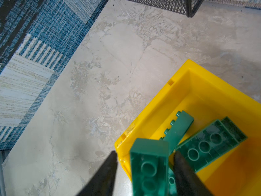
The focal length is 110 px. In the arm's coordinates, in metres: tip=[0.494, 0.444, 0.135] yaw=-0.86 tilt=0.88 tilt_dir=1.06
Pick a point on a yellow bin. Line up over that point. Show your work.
Yellow bin: at (228, 89)
Going straight down, the gripper lands at: (143, 159)
Error right in the picture ≈ 0.080 m
Error up in the picture ≈ 0.058 m
Picture right, in the arm's axes = (cos(yaw), sin(yaw)) = (cos(-0.86), sin(-0.86)) = (0.652, -0.758)
Picture up, in the arm's axes = (-sin(yaw), cos(yaw)) = (0.758, 0.652)
Move = error right × picture right + error up × picture up = 0.080 × (0.652, -0.758) + 0.058 × (0.758, 0.652) = (0.096, -0.023) m
Goal = tip + move = (0.494, 0.444) + (0.096, -0.023) = (0.590, 0.421) m
Distance to move = √(0.096² + (-0.023)²) = 0.099 m
Lined up before the move (within 0.02 m)? 0.099 ≥ 0.02, so no
